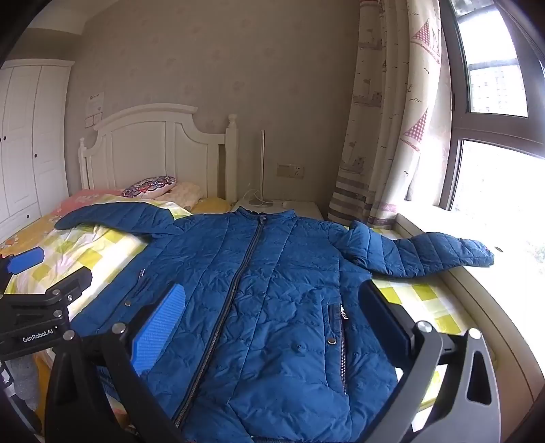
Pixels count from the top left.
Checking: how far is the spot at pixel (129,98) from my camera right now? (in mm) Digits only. 1127
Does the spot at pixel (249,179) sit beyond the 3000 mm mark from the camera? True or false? False.
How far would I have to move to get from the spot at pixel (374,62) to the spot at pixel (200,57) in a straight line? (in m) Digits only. 1.078
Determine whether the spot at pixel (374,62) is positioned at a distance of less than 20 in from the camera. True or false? False.
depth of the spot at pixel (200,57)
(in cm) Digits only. 102.8
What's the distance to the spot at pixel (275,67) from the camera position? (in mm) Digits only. 1054
